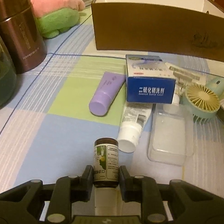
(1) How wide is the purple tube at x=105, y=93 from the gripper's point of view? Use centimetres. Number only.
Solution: 3.2
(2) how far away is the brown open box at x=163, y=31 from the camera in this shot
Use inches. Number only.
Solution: 12.0
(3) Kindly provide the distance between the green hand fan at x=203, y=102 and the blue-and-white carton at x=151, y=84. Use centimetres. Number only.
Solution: 9.1
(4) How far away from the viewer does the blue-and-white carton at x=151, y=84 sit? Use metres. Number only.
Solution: 0.210
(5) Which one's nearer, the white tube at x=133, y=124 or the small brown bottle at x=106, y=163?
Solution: small brown bottle
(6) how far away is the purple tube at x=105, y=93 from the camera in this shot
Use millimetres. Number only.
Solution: 254
